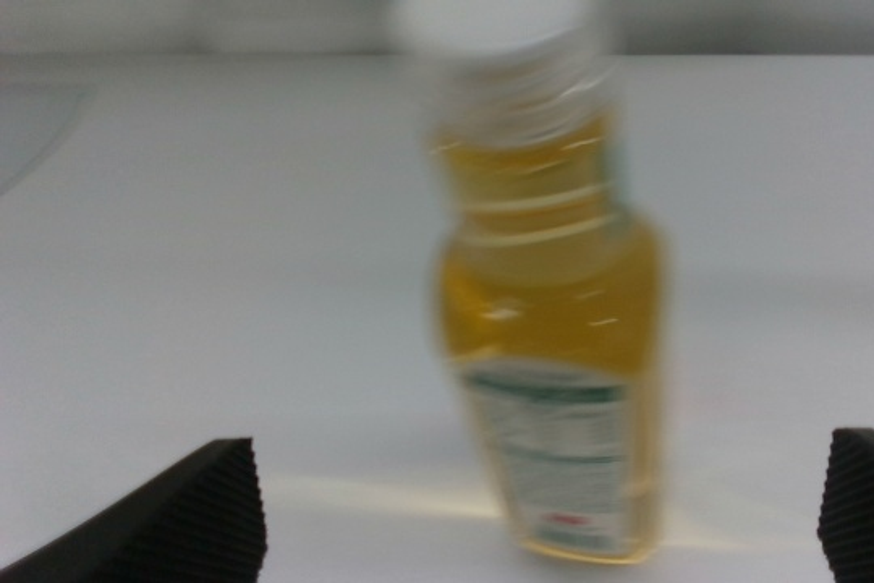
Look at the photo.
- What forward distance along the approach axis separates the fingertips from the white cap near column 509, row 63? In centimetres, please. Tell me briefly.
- About 3.2 cm along the axis.
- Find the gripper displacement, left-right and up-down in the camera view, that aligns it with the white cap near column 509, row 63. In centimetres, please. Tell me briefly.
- About 0.8 cm left and 6.5 cm up.
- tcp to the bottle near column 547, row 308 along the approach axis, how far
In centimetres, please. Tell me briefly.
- I'd say 5.3 cm.
